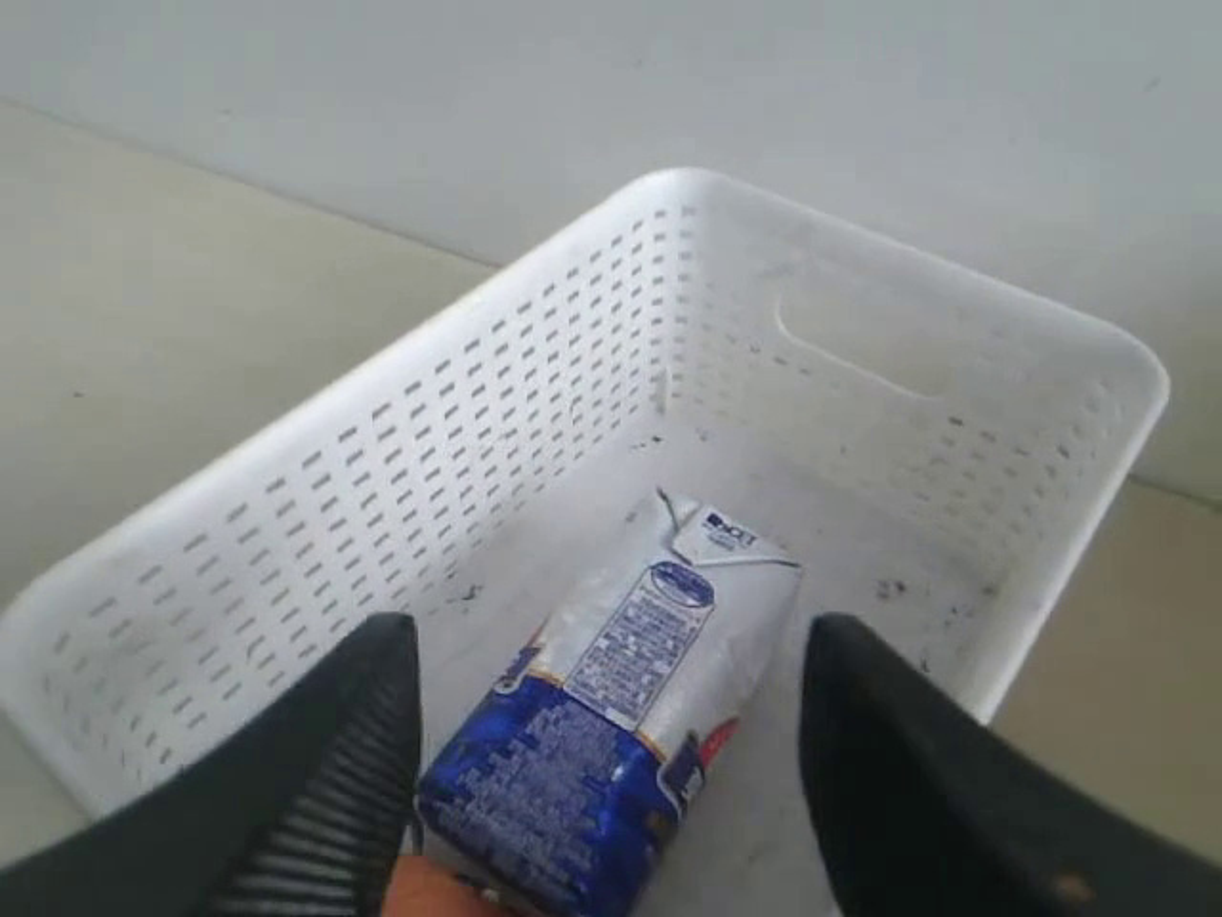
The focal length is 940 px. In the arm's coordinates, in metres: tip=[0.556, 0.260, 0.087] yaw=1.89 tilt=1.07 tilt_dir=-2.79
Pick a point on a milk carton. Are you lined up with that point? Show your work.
Milk carton: at (611, 719)
Going straight down, the gripper lands at: (626, 869)
Offset right in the picture ≈ -0.003 m
Offset up in the picture ≈ 0.027 m
Picture right, in the arm's axes = (cos(yaw), sin(yaw)) = (cos(1.89), sin(1.89)) = (-0.314, 0.949)
Picture up, in the arm's axes = (-sin(yaw), cos(yaw)) = (-0.949, -0.314)
Move = offset right * picture right + offset up * picture up = -0.003 * (-0.314, 0.949) + 0.027 * (-0.949, -0.314) = (-0.025, -0.011) m
New position = tip + move = (0.556, 0.260) + (-0.025, -0.011) = (0.531, 0.249) m
Distance to move = sqrt((-0.025)^2 + (-0.011)^2) = 0.027 m
Lined up (within 0.02 m)? 0.027 >= 0.02, so no
